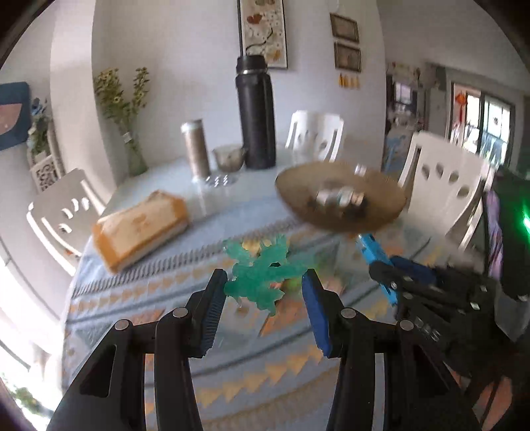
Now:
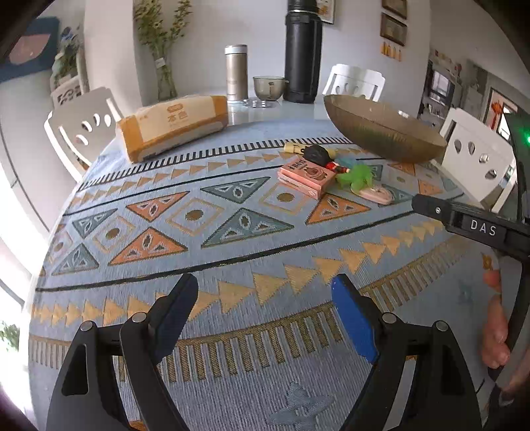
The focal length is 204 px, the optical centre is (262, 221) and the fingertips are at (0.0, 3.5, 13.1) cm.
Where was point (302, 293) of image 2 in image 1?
[256, 393]
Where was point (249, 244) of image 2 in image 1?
[215, 358]
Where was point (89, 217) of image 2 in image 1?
[89, 328]
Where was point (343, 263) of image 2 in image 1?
[288, 368]
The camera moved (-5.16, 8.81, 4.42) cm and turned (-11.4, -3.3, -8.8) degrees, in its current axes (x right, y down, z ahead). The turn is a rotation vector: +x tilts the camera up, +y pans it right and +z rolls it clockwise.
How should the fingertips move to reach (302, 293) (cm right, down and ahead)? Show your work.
Match in image 1: (256, 393)
Lens distortion: too large to triangulate
Depth ≈ 14.4 cm
Right of the camera ≈ 3.0 cm
Down from the camera ≈ 5.4 cm
Offset = (right, down, depth) - fingertips = (3.0, 5.4, 14.4) - (0.0, 3.5, 13.1) = (3.0, 1.9, 1.3) cm
Would closing now pinch that exact spot? no
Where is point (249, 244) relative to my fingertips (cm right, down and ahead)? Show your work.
Match in image 1: (215, 358)
Lens distortion: too large to triangulate
Depth ≈ 17.7 cm
Right of the camera = (x - centre x) × depth / focal length = (249 - 262) × 17.7 / 204 = -1.1 cm
Down from the camera = (y - centre y) × depth / focal length = (244 - 221) × 17.7 / 204 = 2.0 cm
Offset = (right, down, depth) - fingertips = (-1.1, 2.0, 17.7) - (0.0, 3.5, 13.1) = (-1.1, -1.5, 4.6) cm
Would closing now pinch that exact spot? no
